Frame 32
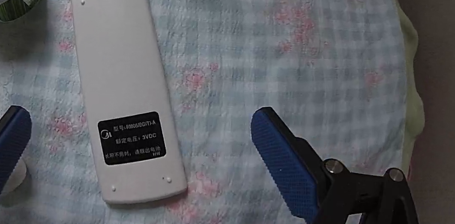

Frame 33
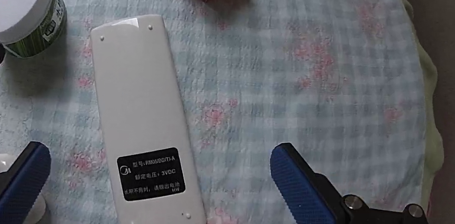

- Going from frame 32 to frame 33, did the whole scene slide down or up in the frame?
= down
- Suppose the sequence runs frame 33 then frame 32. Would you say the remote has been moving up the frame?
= yes
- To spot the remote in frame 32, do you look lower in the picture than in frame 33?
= no
